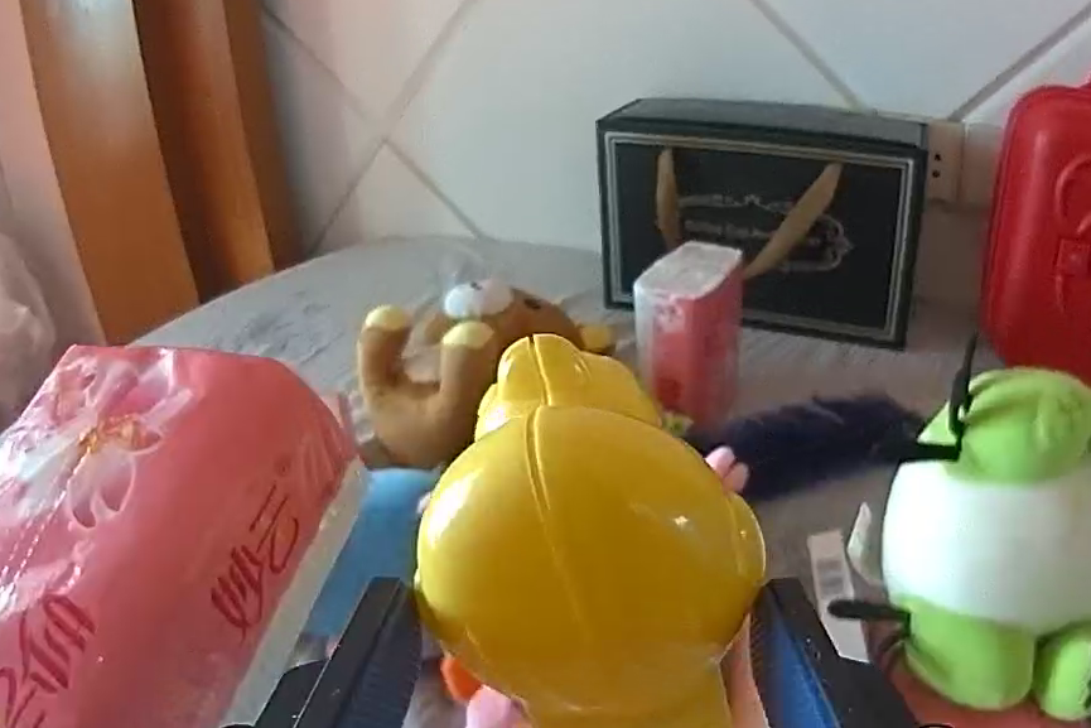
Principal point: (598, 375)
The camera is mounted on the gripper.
Prompt: From the gripper camera's point of view, where exactly is the yellow plastic toy? Please answer with x, y, z in m using the axes x right, y down, z forward.
Response: [0.000, 0.026, 0.106]

Prompt: Write the position of the small pink tissue pack relative to the camera as x, y, z, in m, using the axes x right, y down, z forward.
Response: [0.066, -0.043, 0.490]

Prompt: position of the brown bear plush wrt camera, x right, y down, z forward, units m?
Response: [-0.079, -0.018, 0.455]

